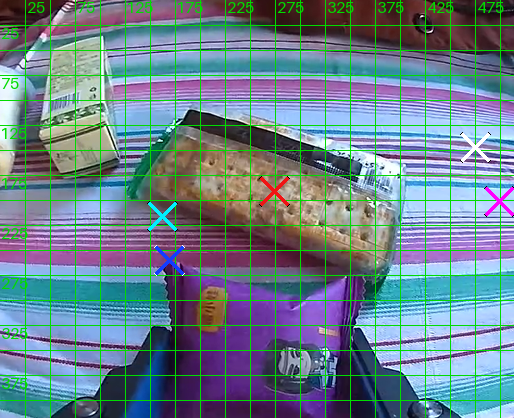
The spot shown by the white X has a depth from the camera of 0.17 m.
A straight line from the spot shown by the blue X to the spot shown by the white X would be 0.16 m long.
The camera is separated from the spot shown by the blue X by 0.14 m.
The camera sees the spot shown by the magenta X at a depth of 0.16 m.
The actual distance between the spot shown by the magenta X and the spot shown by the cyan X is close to 0.16 m.
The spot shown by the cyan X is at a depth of 0.15 m.
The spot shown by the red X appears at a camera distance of 0.14 m.
